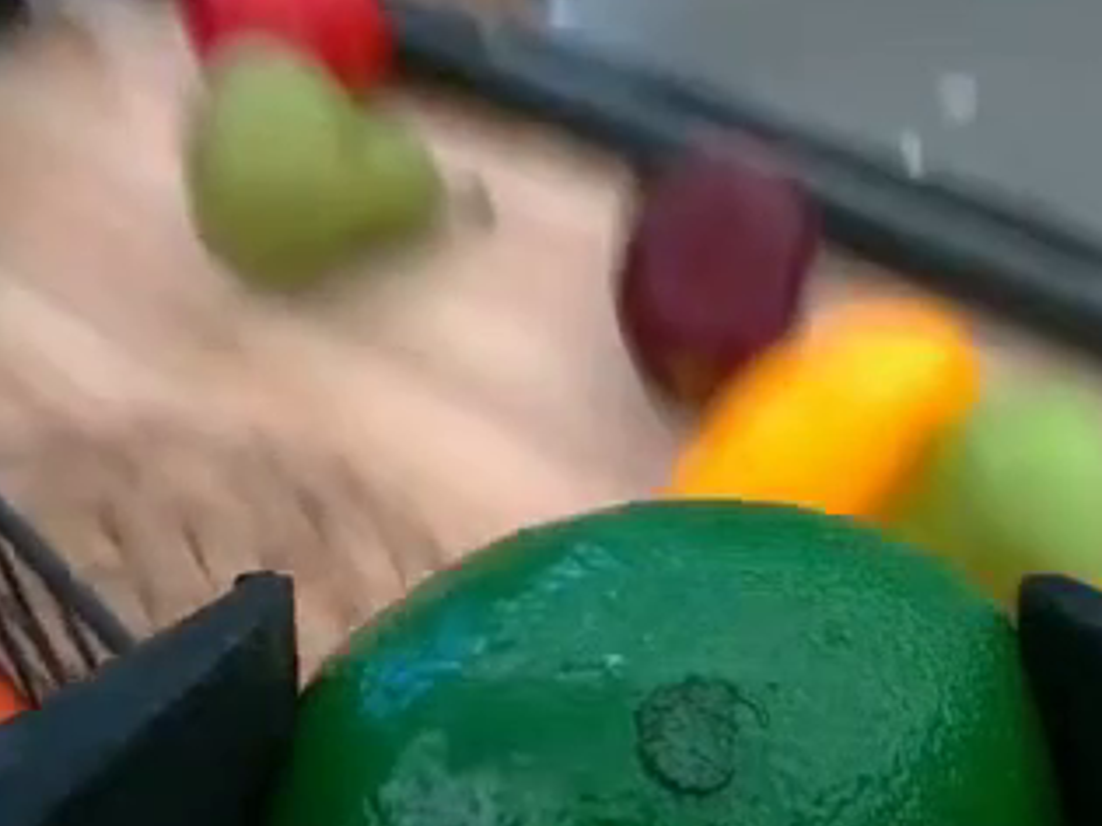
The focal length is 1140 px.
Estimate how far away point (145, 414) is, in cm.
39.7
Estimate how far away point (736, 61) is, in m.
1.889
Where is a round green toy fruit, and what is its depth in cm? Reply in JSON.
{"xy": [659, 778], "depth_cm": 8.0}
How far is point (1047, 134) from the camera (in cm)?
173.7
